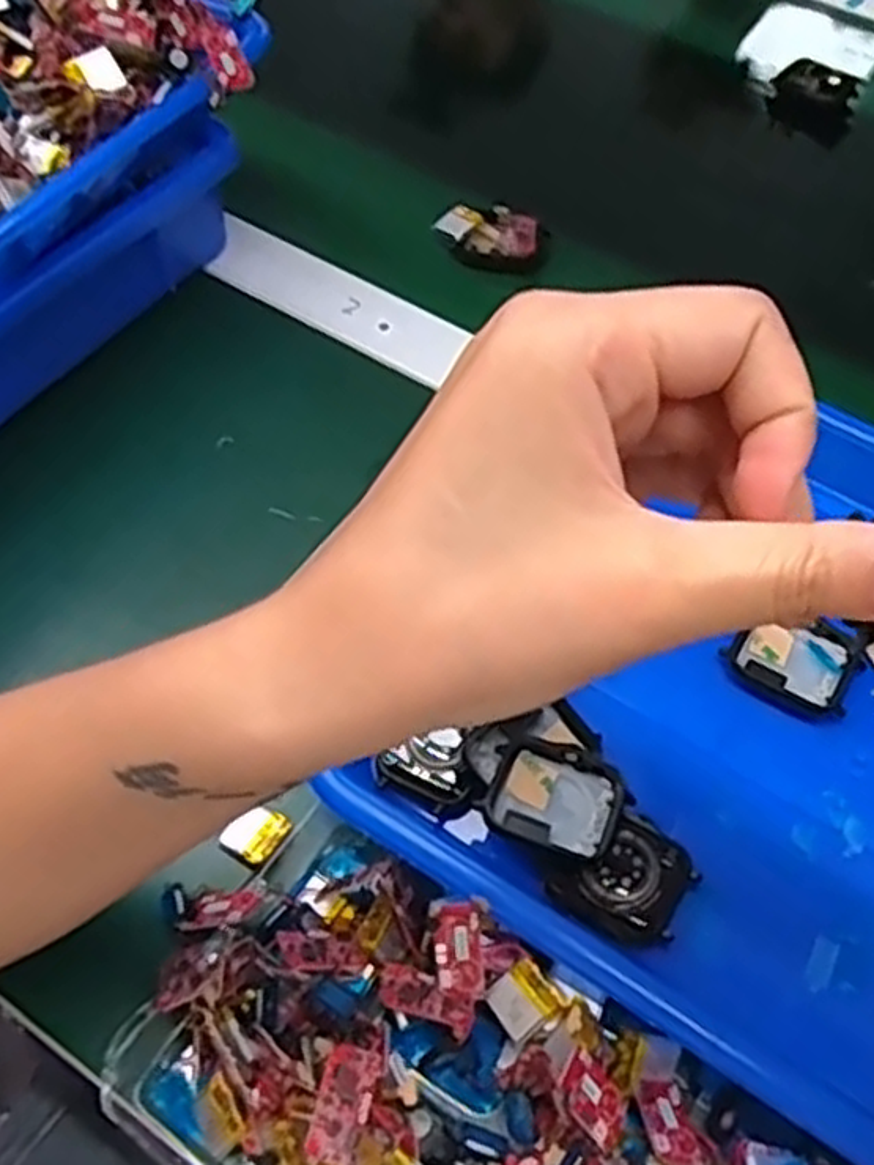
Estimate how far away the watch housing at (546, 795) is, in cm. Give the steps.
Opposite edges: (497, 774), (617, 822)
Physical size: about 4.3 cm
Size in the image = sqrt((617 - 497)^2 + (822 - 774)^2) = 129 px
Focal length: about 1020 px
Distance = focal length * physical size / size in the image = 1020 * 4.3 / 129 = 34.0 cm
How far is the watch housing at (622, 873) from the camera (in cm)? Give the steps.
Opposite edges: (551, 859), (668, 934)
Physical size: about 4.5 cm
Size in the image = sqrt((668 - 551)^2 + (934 - 859)^2) = 139 px
Distance = focal length * physical size / size in the image = 1020 * 4.5 / 139 = 33.0 cm
